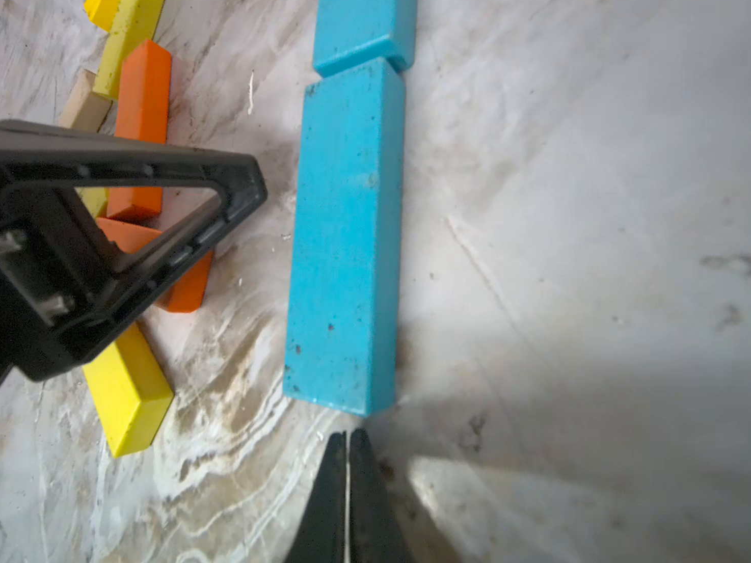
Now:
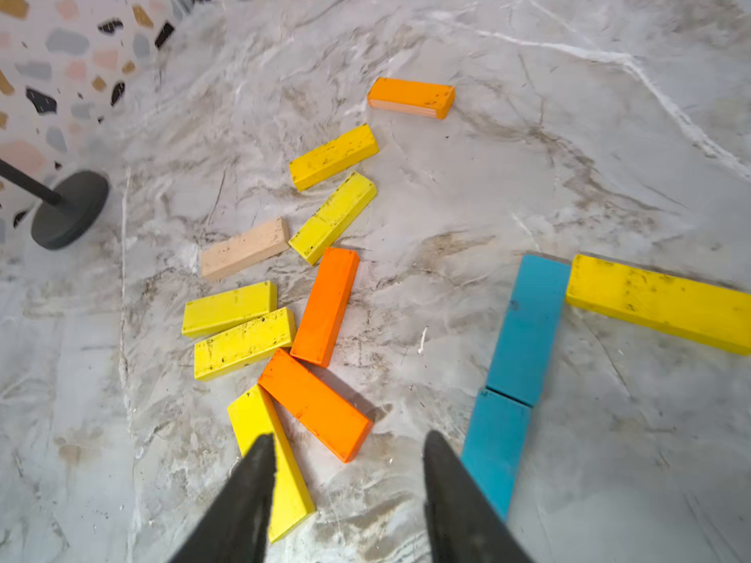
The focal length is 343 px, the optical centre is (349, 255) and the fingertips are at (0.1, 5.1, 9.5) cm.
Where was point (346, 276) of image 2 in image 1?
[142, 75]
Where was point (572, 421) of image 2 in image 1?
[484, 36]
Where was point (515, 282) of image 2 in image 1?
out of view
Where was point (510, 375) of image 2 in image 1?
[344, 22]
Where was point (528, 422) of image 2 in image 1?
[394, 89]
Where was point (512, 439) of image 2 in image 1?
[363, 124]
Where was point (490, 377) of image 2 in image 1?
[317, 51]
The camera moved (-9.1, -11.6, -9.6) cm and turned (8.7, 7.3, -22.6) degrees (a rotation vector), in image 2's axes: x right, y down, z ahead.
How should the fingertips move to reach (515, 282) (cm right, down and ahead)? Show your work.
In image 1: out of view, so can't triangulate
Depth by eye ≈ 23.1 cm
Right of the camera = (x − centre x) × depth / focal length = (515 − 349) × 23.1 / 343 = 11.2 cm
Down from the camera = (y − centre y) × depth / focal length = (282 − 255) × 23.1 / 343 = 1.8 cm
Offset = (right, down, depth) − fingertips = (11.2, 1.8, 23.1) − (0.1, 5.1, 9.5) = (11.1, -3.3, 13.6) cm
Would closing now pinch that exact spot? no
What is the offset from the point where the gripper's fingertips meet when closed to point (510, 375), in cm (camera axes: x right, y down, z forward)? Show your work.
In image 1: (344, 22)
Lens distortion: small
With the camera's turn undone = (344, 22) rotated by (-8.7, -7.3, 22.6) degrees = (376, 98)
Shift in y = 98 − 375 = -277 px
Pixels from centre = 98 − 255 = -157 px
Depth = (focal length × move down − pixels from centre × move ahead) / shift = (343 × (-11.6) − (-157) × (-9.6)) / (-277) = (-3978.8 − 1507.2) / (-277) = -5486 / (-277) = 19.8 cm
Right of the camera ≈ 9.3 cm
Down from the camera ≈ 6.5 cm
Offset = (right, down, depth) − fingertips = (9.3, 6.5, 19.8) − (0.1, 5.1, 9.5) = (9.2, 1.4, 10.3) cm
Would closing now pinch that exact spot? no
